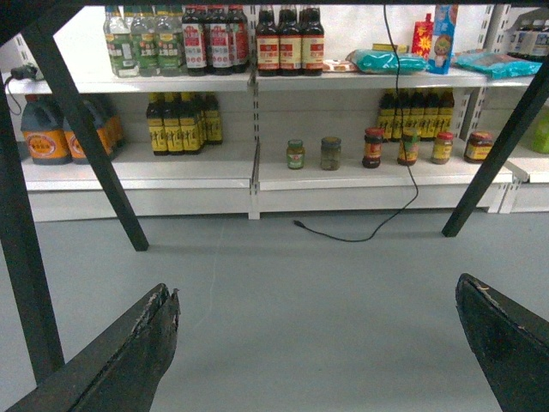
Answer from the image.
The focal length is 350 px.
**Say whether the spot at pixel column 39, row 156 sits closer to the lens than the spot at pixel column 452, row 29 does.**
No

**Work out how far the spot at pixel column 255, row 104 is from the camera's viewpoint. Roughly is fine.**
Approximately 142 centimeters

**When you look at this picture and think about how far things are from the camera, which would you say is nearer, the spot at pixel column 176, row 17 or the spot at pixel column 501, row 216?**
The spot at pixel column 176, row 17

